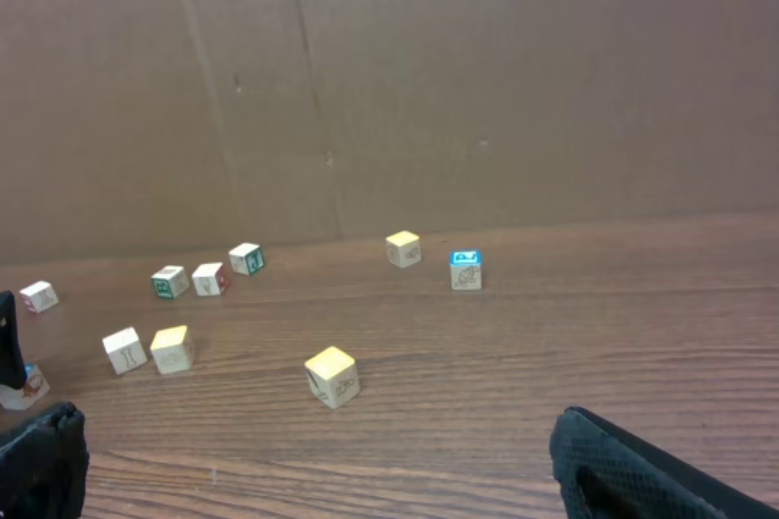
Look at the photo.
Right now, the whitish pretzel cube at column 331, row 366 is 10.4 inches from the gripper tips.
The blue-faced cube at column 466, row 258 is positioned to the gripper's right.
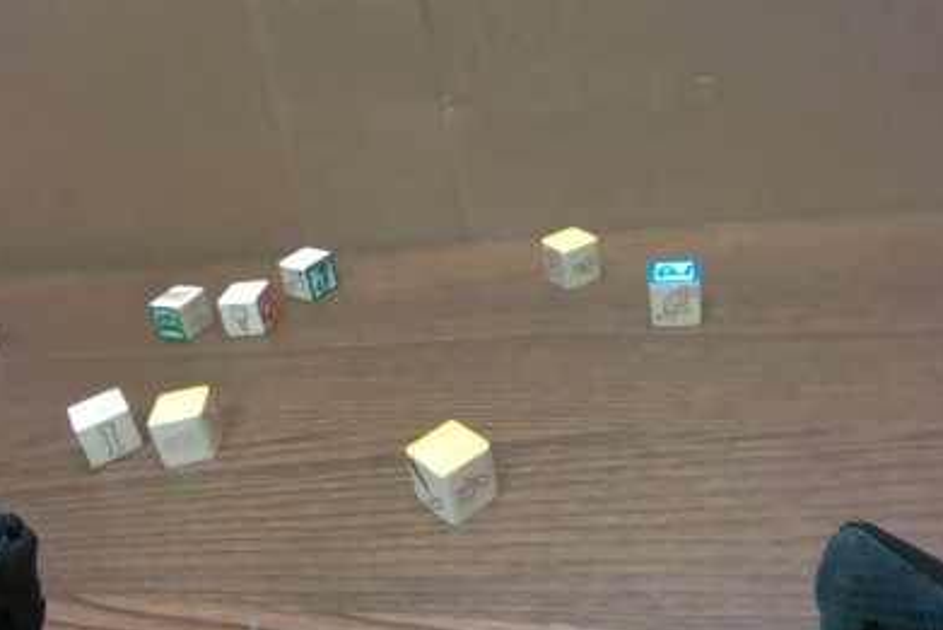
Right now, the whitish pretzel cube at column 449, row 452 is 10.5 inches from the gripper tips.
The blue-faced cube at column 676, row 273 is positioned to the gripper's right.
